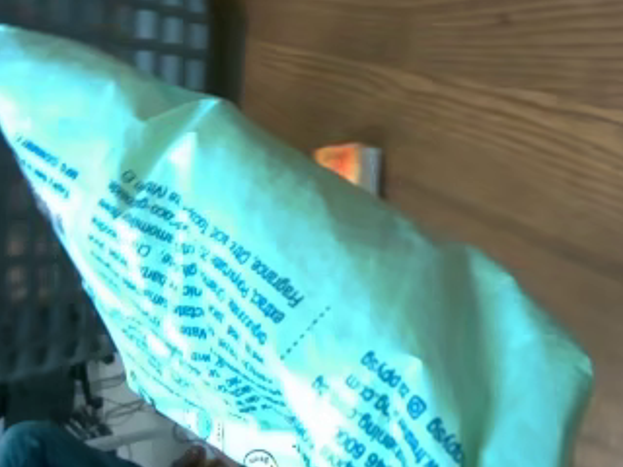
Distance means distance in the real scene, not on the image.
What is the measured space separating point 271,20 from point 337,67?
0.381 feet

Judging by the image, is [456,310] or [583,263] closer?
[456,310]

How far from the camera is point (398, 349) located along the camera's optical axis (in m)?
0.068

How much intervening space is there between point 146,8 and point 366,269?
0.534 m

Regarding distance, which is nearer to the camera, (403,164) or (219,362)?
(219,362)

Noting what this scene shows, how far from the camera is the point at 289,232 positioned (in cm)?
7.7

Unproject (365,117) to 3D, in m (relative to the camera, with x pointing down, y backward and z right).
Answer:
(-0.086, -0.471, 0.041)

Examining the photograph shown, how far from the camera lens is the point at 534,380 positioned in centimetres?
7.0

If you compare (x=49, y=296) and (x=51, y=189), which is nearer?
(x=51, y=189)

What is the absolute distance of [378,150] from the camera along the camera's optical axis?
45.4 cm

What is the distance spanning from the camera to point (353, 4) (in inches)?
18.94

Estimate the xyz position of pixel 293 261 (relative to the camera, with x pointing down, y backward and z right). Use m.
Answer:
(0.003, -0.076, -0.002)

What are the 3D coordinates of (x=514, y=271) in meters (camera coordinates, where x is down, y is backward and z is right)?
(0.022, -0.353, 0.119)

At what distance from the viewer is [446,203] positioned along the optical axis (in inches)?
15.77

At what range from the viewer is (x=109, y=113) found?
0.090m

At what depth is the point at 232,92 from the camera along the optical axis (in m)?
0.630

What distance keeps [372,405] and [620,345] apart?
0.903 feet

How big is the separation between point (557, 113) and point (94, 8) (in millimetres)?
376

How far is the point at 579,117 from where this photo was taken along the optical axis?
1.039ft

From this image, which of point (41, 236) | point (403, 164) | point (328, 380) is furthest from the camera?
point (41, 236)

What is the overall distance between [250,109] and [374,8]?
0.195 meters

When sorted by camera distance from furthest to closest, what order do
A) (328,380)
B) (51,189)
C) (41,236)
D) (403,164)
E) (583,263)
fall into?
(41,236) → (403,164) → (583,263) → (51,189) → (328,380)

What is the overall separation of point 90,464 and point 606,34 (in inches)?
82.09
